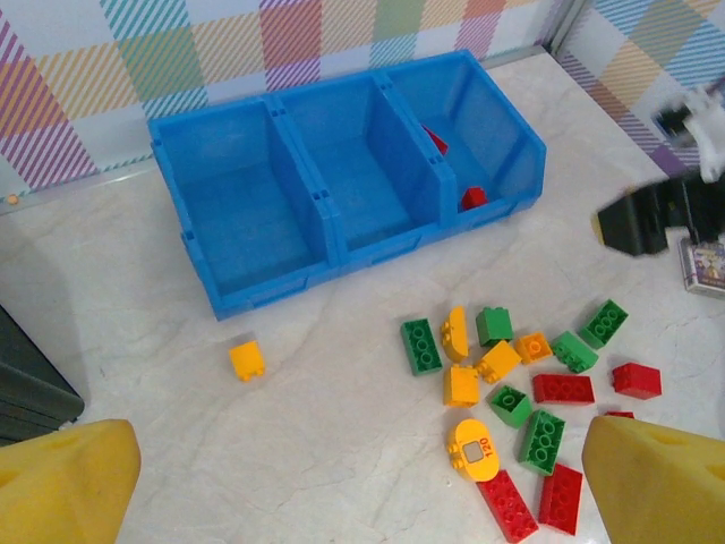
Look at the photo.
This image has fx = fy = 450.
If the picture were flipped upside down, would the yellow brick at pixel [461, 388] be above the red lego at pixel [514, 518]?
Answer: No.
Does a leftward nudge carry the red lego at pixel [514, 518] away from the centre or toward the centre of the image?
Answer: Toward the centre.
If the photo is revealed on screen with a downward wipe, which of the red lego at pixel [514, 518] or the yellow brick at pixel [461, 388] shows up first?
Answer: The yellow brick.
The red lego at pixel [514, 518] sits toward which compass direction, east or west, if this photo was taken with the camera level and looking south?
Answer: West.
